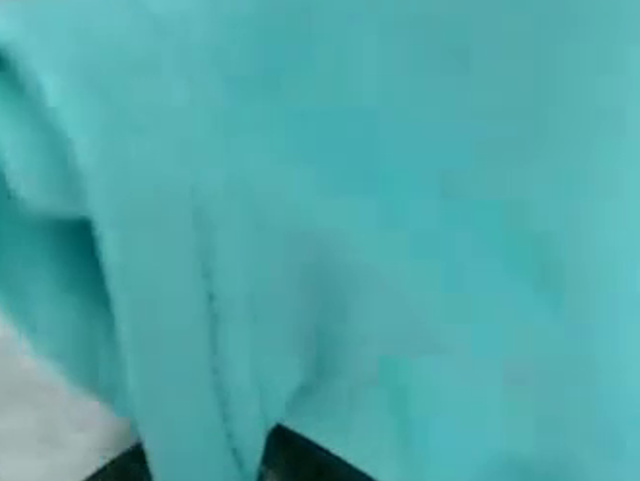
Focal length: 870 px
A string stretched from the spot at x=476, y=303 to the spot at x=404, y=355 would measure 17 mm.
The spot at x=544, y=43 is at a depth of 151 mm.
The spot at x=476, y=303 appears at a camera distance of 166 mm.
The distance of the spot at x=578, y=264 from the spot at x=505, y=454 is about 42 mm.
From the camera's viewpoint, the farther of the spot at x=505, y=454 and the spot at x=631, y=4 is the spot at x=505, y=454.
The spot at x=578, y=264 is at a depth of 162 mm.
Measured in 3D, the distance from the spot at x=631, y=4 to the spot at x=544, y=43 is 15 mm.
